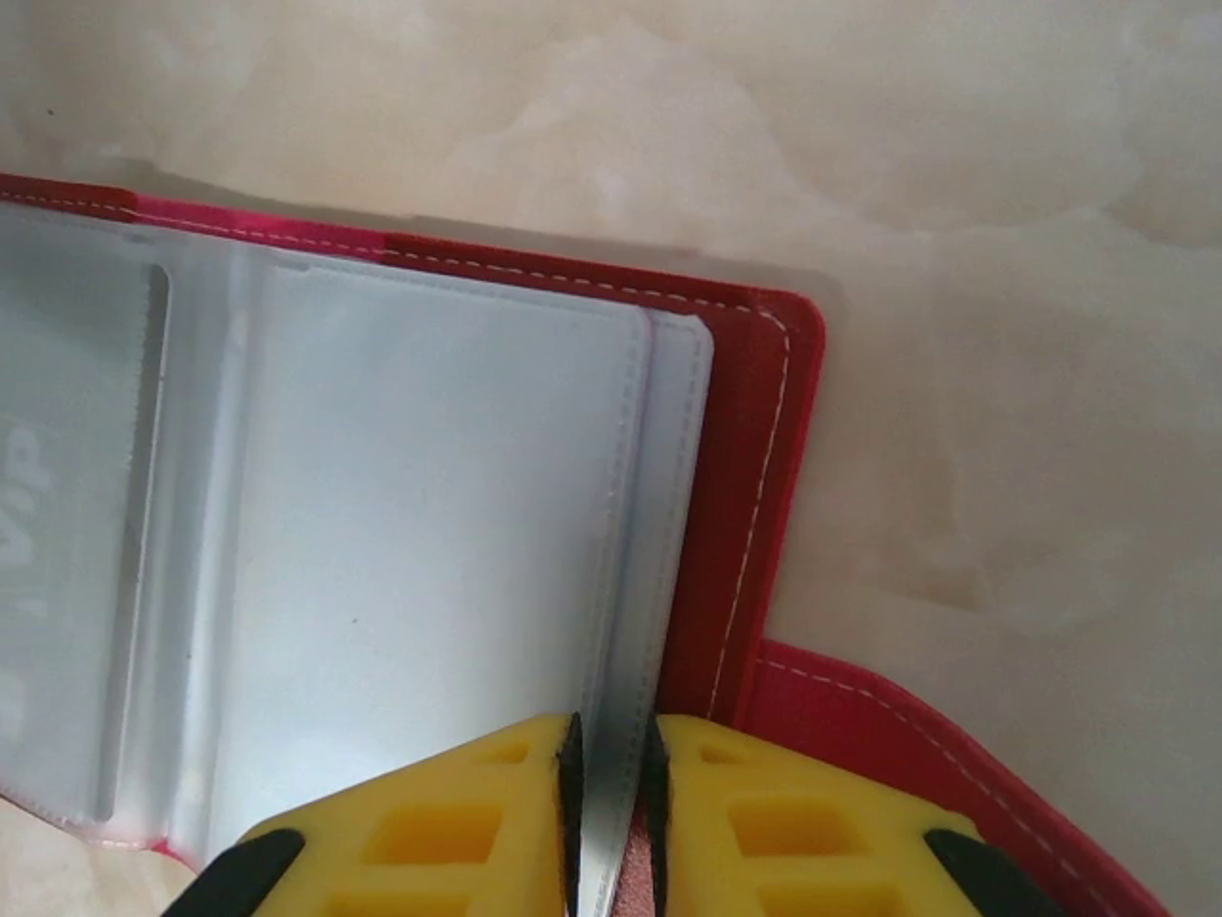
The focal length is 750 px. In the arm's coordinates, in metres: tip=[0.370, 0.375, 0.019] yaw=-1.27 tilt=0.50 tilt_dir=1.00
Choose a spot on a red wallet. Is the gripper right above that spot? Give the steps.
Red wallet: at (816, 705)
Where the gripper would land: (618, 747)
Gap right in the picture ≈ 0.024 m
Gap up in the picture ≈ 0.006 m
Picture right, in the arm's axes = (cos(yaw), sin(yaw)) = (cos(-1.27), sin(-1.27)) = (0.296, -0.955)
Picture up, in the arm's axes = (-sin(yaw), cos(yaw)) = (0.955, 0.296)
Move = gap right · picture right + gap up · picture up = 0.024 · (0.296, -0.955) + 0.006 · (0.955, 0.296) = (0.013, -0.021) m
New position = tip + move = (0.370, 0.375) + (0.013, -0.021) = (0.383, 0.354) m
Length of the move = √(0.013² + (-0.021)²) = 0.025 m
Lined up (within 0.02 m)? 0.025 ≥ 0.02, so no
